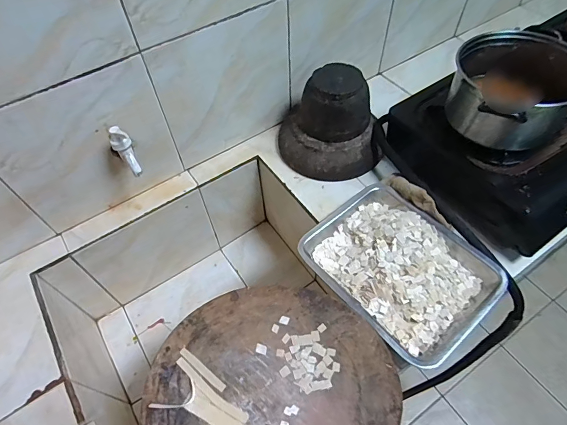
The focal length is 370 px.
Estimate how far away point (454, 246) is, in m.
0.64
